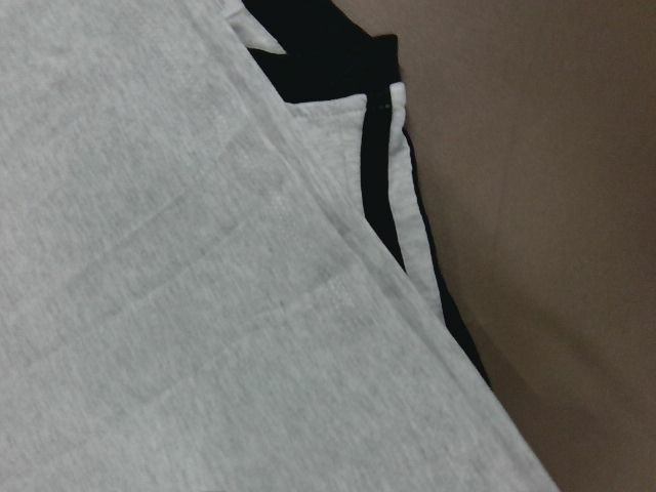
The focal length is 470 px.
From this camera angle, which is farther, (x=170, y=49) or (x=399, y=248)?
(x=170, y=49)

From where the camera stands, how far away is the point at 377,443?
0.602ft

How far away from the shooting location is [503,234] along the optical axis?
18.7 cm

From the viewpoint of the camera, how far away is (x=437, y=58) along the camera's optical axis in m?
0.195

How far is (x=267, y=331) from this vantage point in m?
0.195

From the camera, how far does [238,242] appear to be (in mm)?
200

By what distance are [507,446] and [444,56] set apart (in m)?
0.154

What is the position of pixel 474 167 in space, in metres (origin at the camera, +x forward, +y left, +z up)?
(0.190, -0.058, 0.031)

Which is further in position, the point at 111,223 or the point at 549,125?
the point at 111,223

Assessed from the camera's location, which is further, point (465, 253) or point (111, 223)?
point (111, 223)

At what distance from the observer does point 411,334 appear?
7.22 inches

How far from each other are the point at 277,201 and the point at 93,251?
86 millimetres

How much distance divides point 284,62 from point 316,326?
113mm

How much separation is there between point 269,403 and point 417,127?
0.128 metres

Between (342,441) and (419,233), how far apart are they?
0.087 m

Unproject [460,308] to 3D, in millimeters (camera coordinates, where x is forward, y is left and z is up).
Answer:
(188, -52, -25)

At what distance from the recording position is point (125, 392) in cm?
20.4

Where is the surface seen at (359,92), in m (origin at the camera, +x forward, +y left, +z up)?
(0.196, -0.012, 0.063)

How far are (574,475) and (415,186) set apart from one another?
125mm

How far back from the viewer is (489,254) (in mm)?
187

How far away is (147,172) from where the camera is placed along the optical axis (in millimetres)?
209
